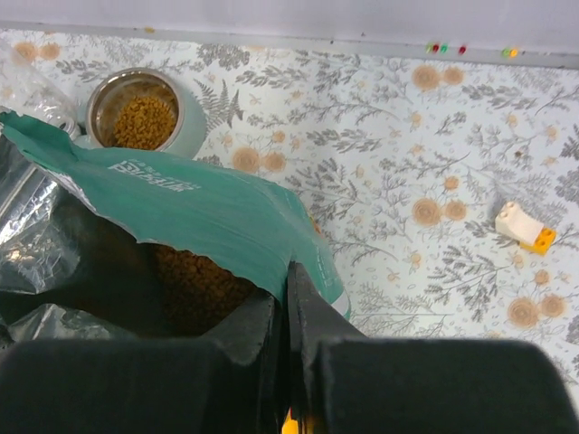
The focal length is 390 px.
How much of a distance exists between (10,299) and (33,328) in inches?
0.58

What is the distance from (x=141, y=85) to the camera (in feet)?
1.787

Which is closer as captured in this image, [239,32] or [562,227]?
[562,227]

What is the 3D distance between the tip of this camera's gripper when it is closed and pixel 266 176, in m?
0.415

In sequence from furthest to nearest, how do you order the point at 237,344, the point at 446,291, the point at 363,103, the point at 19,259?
the point at 363,103, the point at 446,291, the point at 19,259, the point at 237,344

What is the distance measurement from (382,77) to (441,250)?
0.268 m

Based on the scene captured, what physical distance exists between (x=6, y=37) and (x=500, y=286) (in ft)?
2.691

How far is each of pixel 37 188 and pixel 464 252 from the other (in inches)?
20.10

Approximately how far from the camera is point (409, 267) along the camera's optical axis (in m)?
0.531

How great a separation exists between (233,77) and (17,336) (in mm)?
502

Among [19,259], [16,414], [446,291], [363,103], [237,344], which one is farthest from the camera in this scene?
[363,103]

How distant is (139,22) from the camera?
0.596m

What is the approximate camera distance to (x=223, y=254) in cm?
11.9

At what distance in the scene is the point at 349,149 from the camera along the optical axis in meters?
0.562

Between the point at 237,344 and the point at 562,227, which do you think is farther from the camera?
the point at 562,227

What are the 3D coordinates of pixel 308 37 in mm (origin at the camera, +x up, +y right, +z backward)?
(274, 30, -599)

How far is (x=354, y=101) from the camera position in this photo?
0.575 m

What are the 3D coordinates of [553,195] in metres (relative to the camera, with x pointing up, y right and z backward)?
(0.030, 0.370, -0.545)

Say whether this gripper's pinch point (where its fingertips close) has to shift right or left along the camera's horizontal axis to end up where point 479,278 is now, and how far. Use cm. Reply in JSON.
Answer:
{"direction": "right", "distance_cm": 25.9}

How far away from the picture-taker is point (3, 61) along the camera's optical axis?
0.386 metres

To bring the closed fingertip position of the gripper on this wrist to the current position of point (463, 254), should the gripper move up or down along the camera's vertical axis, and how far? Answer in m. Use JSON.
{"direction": "down", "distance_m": 0.031}

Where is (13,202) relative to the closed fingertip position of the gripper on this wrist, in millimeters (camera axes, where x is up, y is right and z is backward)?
(26, -112, -9)

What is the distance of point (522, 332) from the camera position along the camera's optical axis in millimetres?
512

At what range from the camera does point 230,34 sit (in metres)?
0.600

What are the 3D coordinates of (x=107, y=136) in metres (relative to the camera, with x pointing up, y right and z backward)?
(0.109, -0.249, -0.532)

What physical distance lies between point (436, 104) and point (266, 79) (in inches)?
9.96
